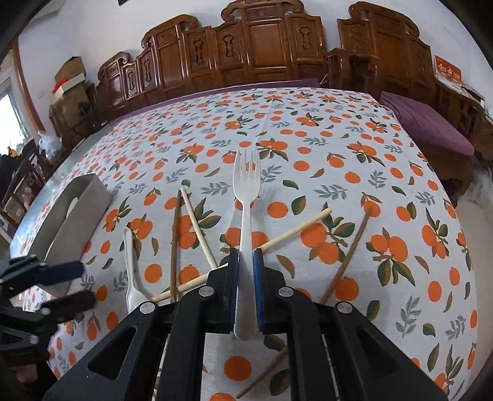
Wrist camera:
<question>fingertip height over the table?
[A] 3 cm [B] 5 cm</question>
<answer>A</answer>
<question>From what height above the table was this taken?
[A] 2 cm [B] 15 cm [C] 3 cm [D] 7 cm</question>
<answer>B</answer>
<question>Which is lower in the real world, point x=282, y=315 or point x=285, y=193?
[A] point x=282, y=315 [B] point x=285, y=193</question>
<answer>B</answer>
